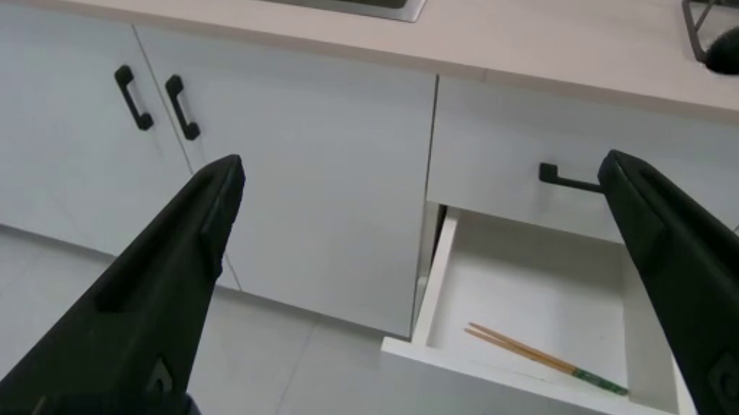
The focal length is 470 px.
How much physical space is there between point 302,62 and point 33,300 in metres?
1.01

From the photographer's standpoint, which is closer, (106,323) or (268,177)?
(106,323)

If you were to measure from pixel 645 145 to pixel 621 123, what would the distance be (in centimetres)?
4.1

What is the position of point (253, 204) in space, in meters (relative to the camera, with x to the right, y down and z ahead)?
(-0.187, -0.005, 0.781)

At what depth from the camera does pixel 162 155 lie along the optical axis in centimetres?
76.0

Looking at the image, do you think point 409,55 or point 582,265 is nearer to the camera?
point 409,55

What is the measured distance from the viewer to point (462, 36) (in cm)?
51.8

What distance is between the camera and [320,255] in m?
0.83

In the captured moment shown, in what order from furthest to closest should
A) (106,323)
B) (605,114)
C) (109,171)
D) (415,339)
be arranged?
(109,171), (415,339), (605,114), (106,323)

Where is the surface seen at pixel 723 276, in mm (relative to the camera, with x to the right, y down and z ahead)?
(65, 13, 84)

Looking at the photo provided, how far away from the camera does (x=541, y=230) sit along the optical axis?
0.83 meters

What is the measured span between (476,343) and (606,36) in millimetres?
456

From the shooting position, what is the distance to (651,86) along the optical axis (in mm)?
452

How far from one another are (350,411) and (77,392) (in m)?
0.99

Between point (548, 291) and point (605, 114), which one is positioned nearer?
point (605, 114)

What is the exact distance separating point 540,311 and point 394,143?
370mm

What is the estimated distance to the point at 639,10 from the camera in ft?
1.87

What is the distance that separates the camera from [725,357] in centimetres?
8.0

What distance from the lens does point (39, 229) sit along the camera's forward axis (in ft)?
3.59

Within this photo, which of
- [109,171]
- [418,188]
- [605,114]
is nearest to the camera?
[605,114]

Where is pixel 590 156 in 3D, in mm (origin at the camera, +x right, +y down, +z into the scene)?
(254, -58, 530)

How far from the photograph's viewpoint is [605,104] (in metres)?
0.48

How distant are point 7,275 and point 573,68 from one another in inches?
52.74
